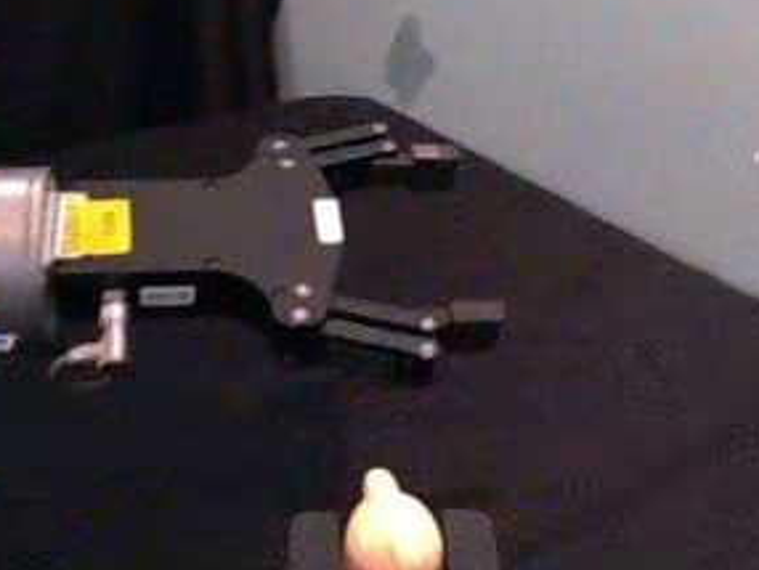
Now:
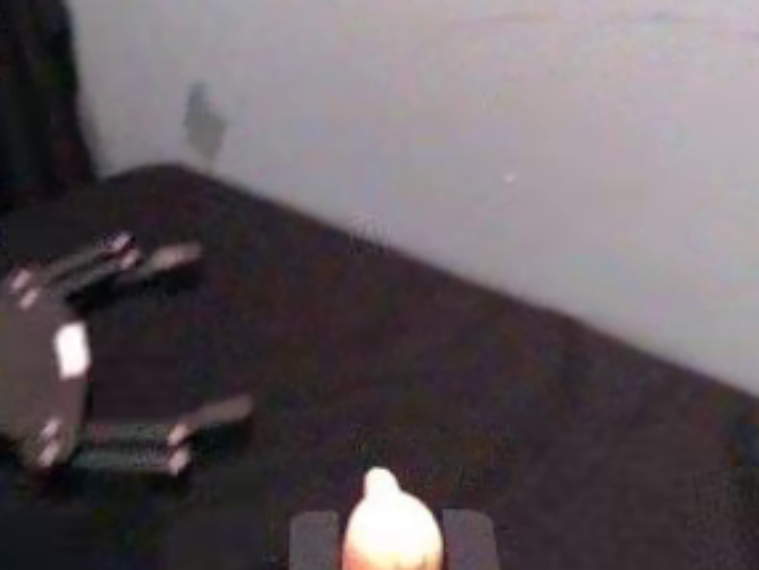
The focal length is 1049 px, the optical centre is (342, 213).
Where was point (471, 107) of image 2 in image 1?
[721, 75]
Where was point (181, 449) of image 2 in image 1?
[431, 338]
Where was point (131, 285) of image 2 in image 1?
[389, 170]
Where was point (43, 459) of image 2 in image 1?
[294, 318]
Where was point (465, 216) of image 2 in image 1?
[686, 190]
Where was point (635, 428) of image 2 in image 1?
out of view
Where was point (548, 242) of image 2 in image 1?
out of view
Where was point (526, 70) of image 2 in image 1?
out of view
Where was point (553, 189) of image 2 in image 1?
out of view
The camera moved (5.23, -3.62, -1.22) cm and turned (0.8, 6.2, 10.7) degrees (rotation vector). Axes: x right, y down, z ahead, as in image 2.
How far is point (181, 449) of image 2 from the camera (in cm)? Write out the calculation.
Same point in image 1: (431, 338)
Lens distortion: small
Without the rotation = (431, 338) rotated by (-0.8, -6.2, -10.7) degrees = (341, 344)
Disparity in x = 341 - 181 = 160 px
Pixels from centre = 341 - 342 = -1 px
Depth = (focal length * move right - pixels from centre * move ahead) / disparity = (1049 * 5.23 - (-1) * (-1.22)) / 160 = (5486.27 - 1.22) / 160 = 5485.05 / 160 = 34.3 cm
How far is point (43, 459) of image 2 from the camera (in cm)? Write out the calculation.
Same point in image 1: (294, 318)
Lens distortion: small
Without the rotation = (294, 318) rotated by (-0.8, -6.2, -10.7) degrees = (202, 352)
Disparity in x = 202 - 43 = 159 px
Pixels from centre = 202 - 342 = -140 px
Depth = (focal length * move right - pixels from centre * move ahead) / disparity = (1049 * 5.23 - (-140) * (-1.22)) / 159 = (5486.27 - 170.8) / 159 = 5315.47 / 159 = 33.4 cm
